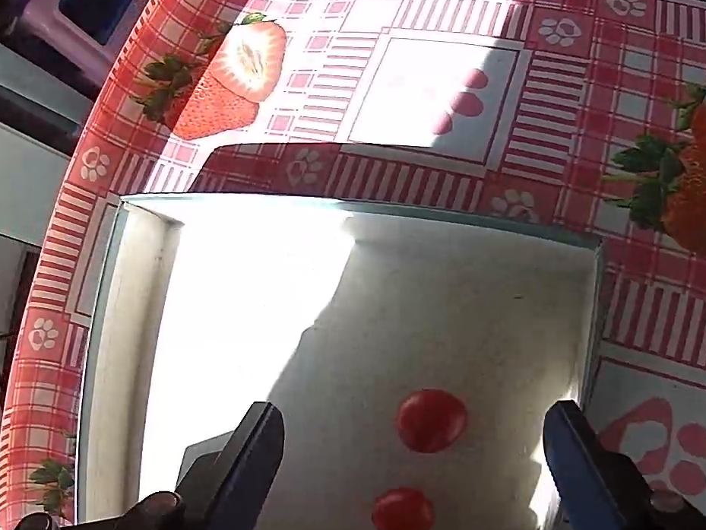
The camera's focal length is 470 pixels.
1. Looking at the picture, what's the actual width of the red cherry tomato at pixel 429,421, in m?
Something like 0.024 metres.
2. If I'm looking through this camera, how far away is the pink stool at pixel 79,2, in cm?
I'd estimate 86.7 centimetres.
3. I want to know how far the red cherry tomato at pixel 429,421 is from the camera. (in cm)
I'd estimate 15.2 centimetres.
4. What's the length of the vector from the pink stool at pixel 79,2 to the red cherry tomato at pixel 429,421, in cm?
roughly 144.5 centimetres
